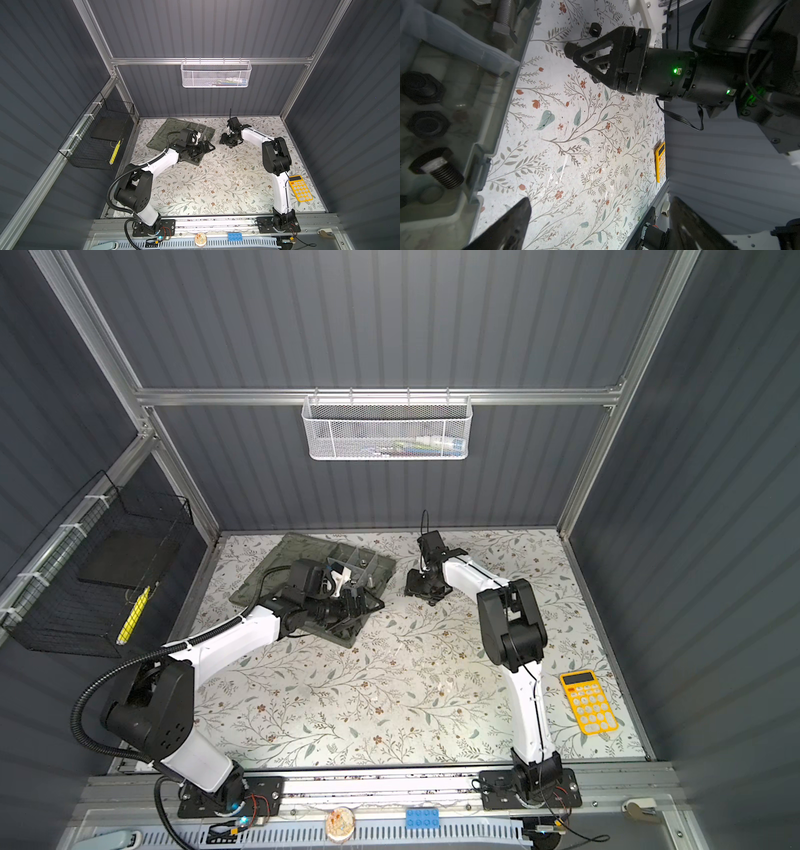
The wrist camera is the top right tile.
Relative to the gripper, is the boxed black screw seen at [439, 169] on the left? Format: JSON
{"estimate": true}
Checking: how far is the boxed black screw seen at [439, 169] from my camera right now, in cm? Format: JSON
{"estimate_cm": 11.7}
